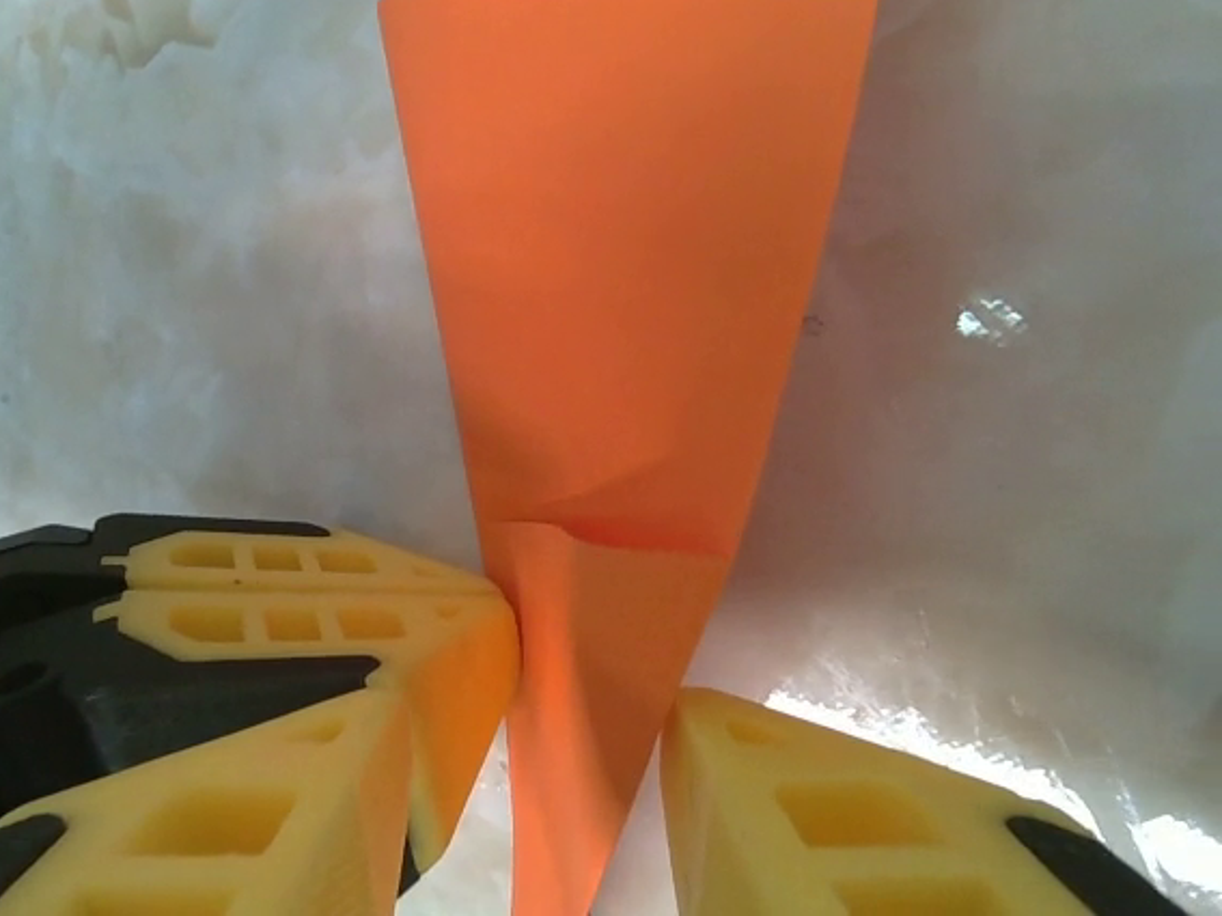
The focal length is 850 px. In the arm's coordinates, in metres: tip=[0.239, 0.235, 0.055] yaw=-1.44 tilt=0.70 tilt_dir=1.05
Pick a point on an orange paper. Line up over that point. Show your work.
Orange paper: at (626, 63)
Where the gripper would land: (703, 621)
Offset right in the image ≈ -0.009 m
Offset up in the image ≈ 0.085 m
Image right, in the arm's axes = (cos(yaw), sin(yaw)) = (cos(-1.44), sin(-1.44)) = (0.130, -0.991)
Image up, in the arm's axes = (-sin(yaw), cos(yaw)) = (0.991, 0.130)
Move = offset right × image right + offset up × image up = -0.009 × (0.130, -0.991) + 0.085 × (0.991, 0.130) = (0.083, 0.020) m
Target = tip + move = (0.239, 0.235) + (0.083, 0.020) = (0.322, 0.255) m
Distance to move = √(0.083² + 0.020²) = 0.085 m
Lined up to begin with (within 0.02 m)? 0.085 ≥ 0.02, so no
